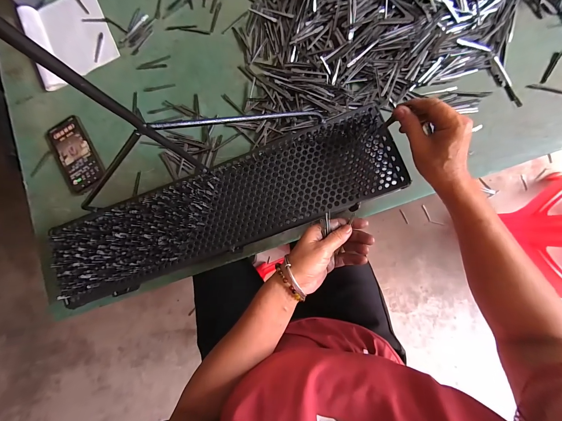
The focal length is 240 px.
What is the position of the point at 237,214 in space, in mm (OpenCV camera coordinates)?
(-71, 6, 390)

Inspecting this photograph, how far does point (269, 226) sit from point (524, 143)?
0.48m

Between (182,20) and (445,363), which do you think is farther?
(445,363)

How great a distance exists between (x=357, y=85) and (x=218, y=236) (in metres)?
0.38

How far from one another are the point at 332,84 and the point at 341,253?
32.0 centimetres

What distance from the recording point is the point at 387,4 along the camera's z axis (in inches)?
16.66

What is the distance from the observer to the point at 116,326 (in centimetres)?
116.0

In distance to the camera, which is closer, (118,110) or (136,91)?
(118,110)

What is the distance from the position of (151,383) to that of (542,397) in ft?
4.49

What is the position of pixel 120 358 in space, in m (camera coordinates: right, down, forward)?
(-0.741, 0.684, 1.096)

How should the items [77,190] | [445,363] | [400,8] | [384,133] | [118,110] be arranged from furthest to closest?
[445,363] → [77,190] → [400,8] → [384,133] → [118,110]

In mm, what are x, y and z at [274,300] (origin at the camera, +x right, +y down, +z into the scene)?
(-8, 113, 300)

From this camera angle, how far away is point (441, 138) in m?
0.28

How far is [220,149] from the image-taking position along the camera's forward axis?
1.554 ft

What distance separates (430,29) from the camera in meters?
0.42

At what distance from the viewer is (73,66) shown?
535mm

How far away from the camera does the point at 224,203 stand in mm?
395

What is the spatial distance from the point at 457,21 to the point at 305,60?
0.28 metres

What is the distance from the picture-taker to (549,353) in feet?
0.87

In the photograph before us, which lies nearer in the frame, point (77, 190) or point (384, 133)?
point (384, 133)

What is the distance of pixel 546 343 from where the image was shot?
267mm

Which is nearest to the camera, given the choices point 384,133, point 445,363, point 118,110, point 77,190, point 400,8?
point 118,110

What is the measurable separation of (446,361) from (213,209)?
115.8cm
